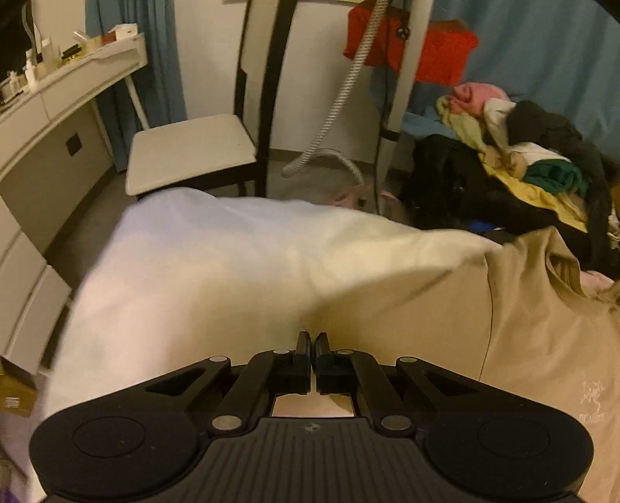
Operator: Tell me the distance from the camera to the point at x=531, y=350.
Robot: 8.5in
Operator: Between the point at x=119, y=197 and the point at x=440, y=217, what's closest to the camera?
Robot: The point at x=440, y=217
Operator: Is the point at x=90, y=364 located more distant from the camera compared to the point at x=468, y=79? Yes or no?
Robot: No
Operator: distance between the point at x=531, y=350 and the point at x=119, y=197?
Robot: 62.7in
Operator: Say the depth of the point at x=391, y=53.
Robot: 20.6in
